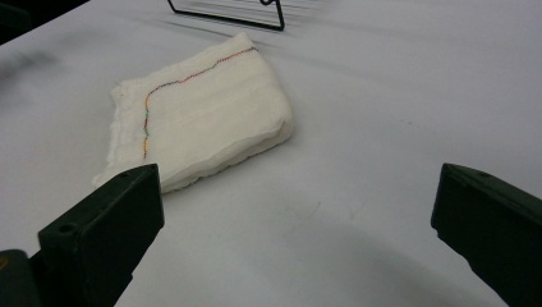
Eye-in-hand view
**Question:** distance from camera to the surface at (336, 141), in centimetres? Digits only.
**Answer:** 18.0

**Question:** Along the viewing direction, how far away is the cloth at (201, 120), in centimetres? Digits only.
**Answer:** 19.6

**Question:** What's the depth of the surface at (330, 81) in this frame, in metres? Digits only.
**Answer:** 0.220

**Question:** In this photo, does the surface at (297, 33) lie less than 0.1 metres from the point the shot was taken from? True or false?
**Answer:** False

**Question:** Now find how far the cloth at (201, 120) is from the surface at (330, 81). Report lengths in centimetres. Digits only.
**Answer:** 10.5

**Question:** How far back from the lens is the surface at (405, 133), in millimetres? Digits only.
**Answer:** 171

